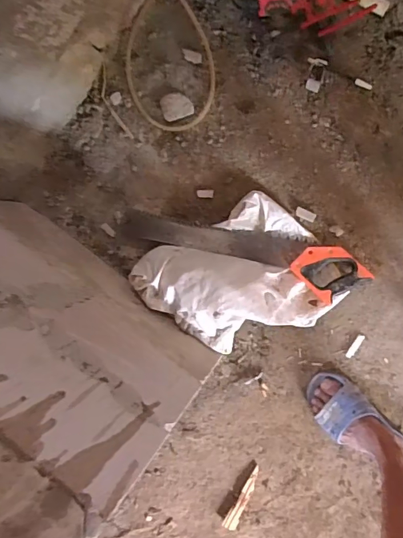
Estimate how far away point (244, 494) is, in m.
1.077
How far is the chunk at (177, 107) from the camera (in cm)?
100.8
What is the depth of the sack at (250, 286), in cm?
96.7
